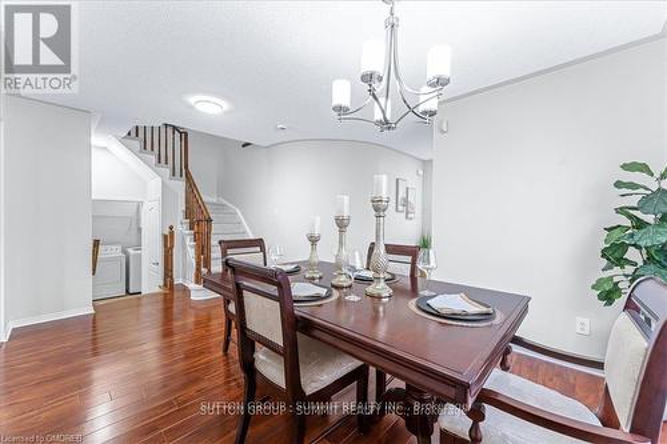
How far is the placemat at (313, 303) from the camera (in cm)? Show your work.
Endpoints: (294, 306), (338, 291)
Actual size ~ 23.1 cm
Size in pixels = sqrt((338 - 294)**2 + (306 - 291)**2) = 46 px
Focal length ~ 300 px
Distance from the camera = focal length * actual size / size in pixels = 300 * 23.1 / 46 = 150.7 cm
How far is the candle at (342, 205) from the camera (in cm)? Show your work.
Endpoints: (342, 194), (342, 216)
Actual size ~ 13.2 cm
Size in pixels = 216 - 194 = 22 px
Distance from the camera = focal length * actual size / size in pixels = 300 * 13.2 / 22 = 180.0 cm
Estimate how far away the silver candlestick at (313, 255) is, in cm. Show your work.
Endpoints: (313, 232), (313, 280)
Actual size ~ 34.3 cm
Size in pixels = 280 - 232 = 48 px
Distance from the camera = focal length * actual size / size in pixels = 300 * 34.3 / 48 = 214.4 cm
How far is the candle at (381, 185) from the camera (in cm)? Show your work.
Endpoints: (380, 174), (380, 197)
Actual size ~ 11.6 cm
Size in pixels = 197 - 174 = 23 px
Distance from the camera = focal length * actual size / size in pixels = 300 * 11.6 / 23 = 151.3 cm
